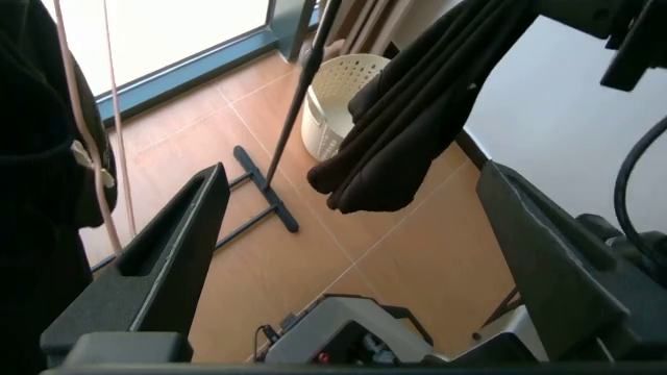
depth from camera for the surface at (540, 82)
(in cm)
Approximately 124.4 cm.
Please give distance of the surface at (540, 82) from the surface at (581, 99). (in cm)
Approximately 14.6 cm.
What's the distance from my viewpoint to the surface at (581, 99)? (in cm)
Approximately 116.9 cm.
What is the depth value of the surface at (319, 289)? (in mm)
Approximately 1282 mm.
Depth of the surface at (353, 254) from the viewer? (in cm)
Approximately 135.3 cm.
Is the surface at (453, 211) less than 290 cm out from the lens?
Yes.
